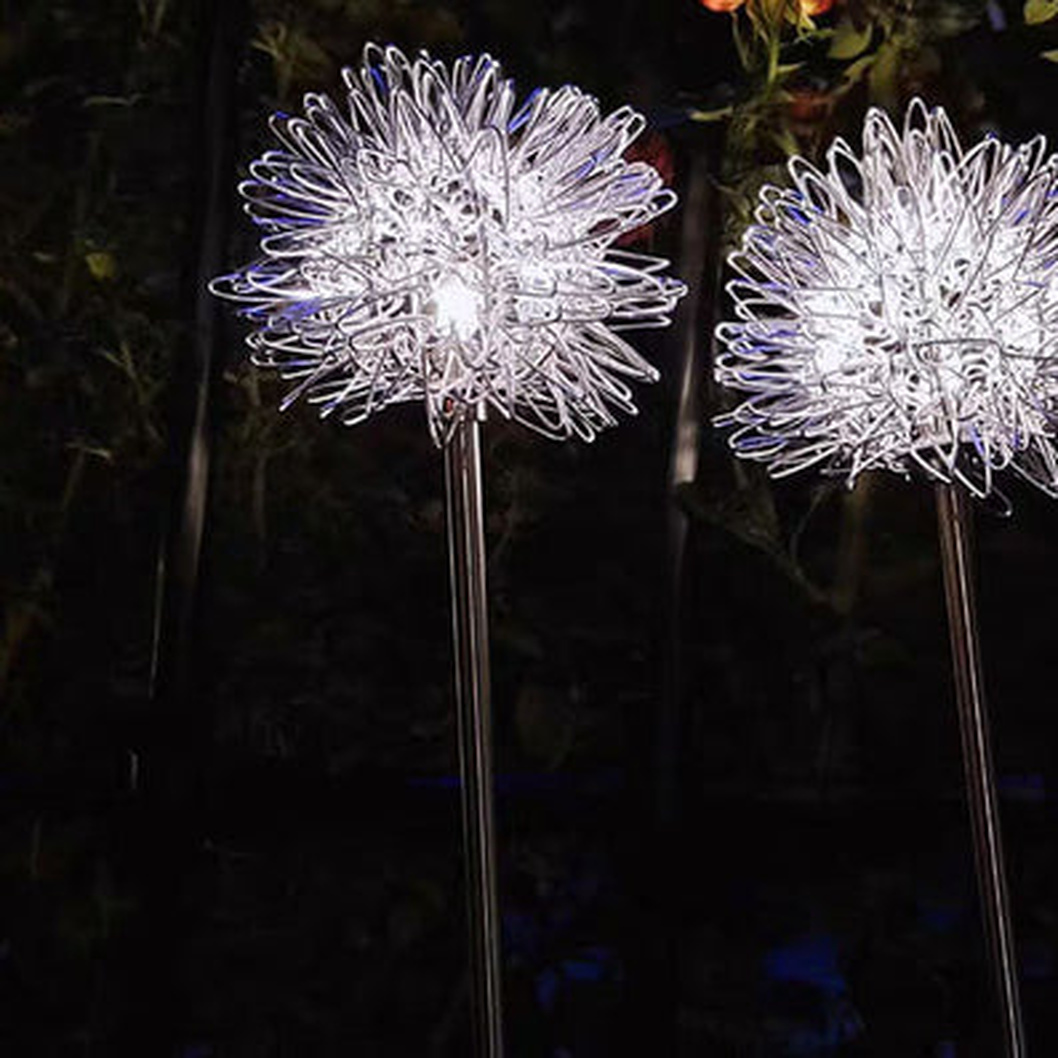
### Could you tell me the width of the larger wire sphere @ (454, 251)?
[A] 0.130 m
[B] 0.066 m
[A]

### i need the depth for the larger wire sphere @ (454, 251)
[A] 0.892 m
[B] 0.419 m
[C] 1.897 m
[A]

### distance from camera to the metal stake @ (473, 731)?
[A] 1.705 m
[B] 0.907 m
[B]

